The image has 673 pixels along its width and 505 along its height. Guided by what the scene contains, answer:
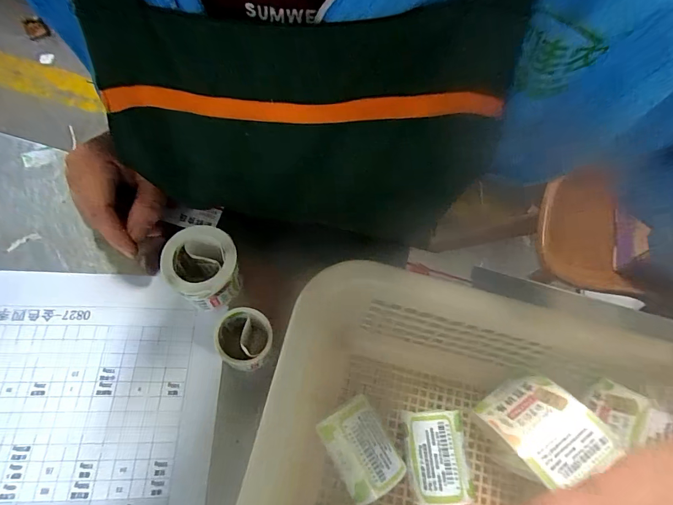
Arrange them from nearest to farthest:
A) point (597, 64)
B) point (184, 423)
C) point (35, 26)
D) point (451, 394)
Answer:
point (597, 64) < point (184, 423) < point (451, 394) < point (35, 26)

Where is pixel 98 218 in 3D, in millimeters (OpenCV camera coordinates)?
(-169, -24, 269)

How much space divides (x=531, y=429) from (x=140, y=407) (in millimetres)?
265

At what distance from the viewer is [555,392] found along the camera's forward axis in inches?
9.99

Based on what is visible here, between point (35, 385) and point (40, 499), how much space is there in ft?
0.242

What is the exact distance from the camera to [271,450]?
20.3cm

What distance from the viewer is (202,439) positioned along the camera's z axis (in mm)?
270

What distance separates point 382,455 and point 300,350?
89 mm

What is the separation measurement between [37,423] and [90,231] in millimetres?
148

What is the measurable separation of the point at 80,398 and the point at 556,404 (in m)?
0.324

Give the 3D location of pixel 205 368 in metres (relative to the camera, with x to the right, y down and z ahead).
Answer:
(-0.099, 0.088, 0.288)

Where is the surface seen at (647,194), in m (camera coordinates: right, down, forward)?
(0.193, -0.036, 0.235)

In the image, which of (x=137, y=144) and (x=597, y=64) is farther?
(x=137, y=144)

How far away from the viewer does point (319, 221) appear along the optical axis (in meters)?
0.337

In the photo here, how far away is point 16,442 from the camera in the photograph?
255 mm

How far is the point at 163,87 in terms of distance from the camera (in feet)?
0.705

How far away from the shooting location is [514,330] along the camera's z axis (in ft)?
0.817

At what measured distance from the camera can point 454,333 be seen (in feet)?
0.901

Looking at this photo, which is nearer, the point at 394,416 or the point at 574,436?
the point at 574,436

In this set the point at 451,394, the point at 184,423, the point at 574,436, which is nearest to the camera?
the point at 574,436

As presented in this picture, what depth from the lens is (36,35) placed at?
177.1 cm

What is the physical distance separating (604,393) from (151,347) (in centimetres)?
32.3

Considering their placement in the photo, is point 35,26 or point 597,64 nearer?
point 597,64
